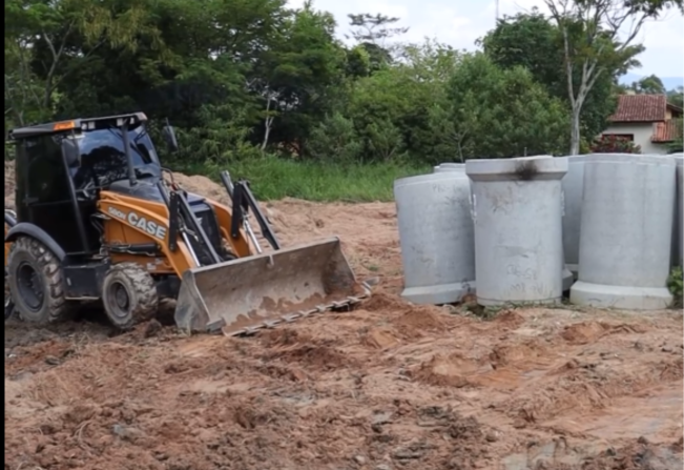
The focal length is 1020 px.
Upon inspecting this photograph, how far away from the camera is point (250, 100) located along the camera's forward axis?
25781 mm

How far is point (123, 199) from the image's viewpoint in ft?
32.5

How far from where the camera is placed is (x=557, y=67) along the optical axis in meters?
34.4

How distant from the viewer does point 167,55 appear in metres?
24.3

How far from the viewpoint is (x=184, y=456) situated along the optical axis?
5.79 m

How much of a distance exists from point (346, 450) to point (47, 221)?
564 cm

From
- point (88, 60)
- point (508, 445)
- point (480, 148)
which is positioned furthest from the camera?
point (480, 148)

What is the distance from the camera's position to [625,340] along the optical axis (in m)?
7.88

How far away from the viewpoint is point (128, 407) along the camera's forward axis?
22.5 feet

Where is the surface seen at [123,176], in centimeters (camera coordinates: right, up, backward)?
(-221, 59, -1030)

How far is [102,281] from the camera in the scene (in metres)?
9.93

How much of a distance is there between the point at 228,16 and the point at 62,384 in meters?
19.1

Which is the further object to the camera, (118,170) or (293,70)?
(293,70)

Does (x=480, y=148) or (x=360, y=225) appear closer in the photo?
(x=360, y=225)

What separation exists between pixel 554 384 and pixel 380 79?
27865 mm

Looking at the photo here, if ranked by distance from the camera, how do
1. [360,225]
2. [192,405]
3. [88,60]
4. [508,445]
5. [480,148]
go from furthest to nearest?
[480,148]
[88,60]
[360,225]
[192,405]
[508,445]

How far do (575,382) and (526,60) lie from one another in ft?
95.6

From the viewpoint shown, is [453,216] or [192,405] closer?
[192,405]

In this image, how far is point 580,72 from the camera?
32594 millimetres

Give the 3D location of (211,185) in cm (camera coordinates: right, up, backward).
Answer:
(-261, 99, -2047)

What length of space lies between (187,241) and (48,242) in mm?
1685

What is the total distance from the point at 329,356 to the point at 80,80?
18.5 metres

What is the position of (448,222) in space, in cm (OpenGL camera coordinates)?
(106, 13, -1019)
